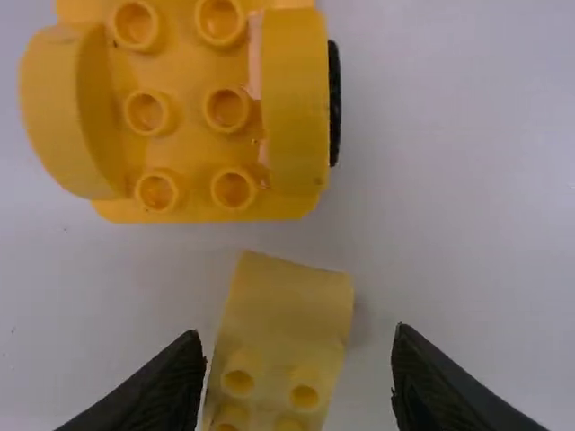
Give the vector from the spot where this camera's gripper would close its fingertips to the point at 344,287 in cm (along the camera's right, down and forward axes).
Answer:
(1.2, -1.7, -0.5)

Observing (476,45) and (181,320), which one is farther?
(181,320)

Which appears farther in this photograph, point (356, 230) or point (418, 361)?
point (356, 230)

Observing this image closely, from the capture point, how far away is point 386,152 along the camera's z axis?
0.09 m

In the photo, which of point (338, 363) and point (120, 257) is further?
point (120, 257)

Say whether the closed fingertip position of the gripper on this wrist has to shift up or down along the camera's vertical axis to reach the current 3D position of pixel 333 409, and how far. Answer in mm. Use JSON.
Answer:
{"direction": "down", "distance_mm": 28}

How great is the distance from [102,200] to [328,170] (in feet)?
0.16

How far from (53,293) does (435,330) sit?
0.388 feet

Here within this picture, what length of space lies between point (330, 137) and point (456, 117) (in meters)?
0.04

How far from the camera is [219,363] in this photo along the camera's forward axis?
3.30 inches

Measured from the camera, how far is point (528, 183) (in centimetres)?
9.3

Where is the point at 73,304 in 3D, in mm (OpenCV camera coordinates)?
(-70, 27, 109)

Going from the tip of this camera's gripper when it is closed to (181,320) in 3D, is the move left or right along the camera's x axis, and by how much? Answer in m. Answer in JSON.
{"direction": "left", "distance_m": 0.036}

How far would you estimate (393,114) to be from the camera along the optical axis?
0.296 ft

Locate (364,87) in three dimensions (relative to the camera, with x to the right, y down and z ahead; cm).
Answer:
(1.7, -3.3, 8.9)

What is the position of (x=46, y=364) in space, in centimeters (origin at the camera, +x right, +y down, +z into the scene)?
(-8.3, 4.8, 11.5)

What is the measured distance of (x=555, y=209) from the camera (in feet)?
0.31

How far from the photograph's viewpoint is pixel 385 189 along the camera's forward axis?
9.5cm

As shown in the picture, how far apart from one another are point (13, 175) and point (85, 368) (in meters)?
0.07

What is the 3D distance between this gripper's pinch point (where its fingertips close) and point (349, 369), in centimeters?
2.6

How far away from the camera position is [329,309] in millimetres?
85

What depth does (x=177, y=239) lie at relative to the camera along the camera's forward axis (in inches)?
4.00

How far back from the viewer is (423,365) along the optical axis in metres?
0.07

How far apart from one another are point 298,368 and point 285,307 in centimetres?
1.4
